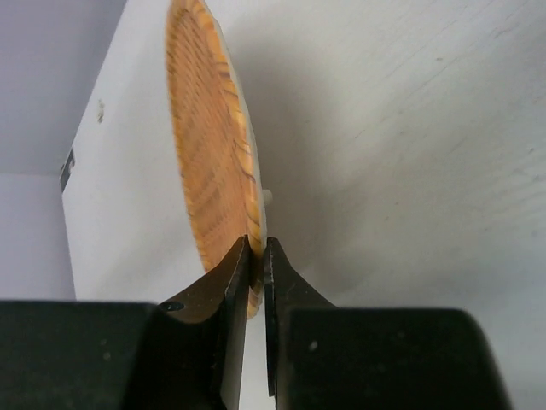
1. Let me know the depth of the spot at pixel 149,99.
13.3 in
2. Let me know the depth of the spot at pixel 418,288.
5.5 in
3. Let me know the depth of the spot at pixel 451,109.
5.1 in
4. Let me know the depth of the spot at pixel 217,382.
2.6 in
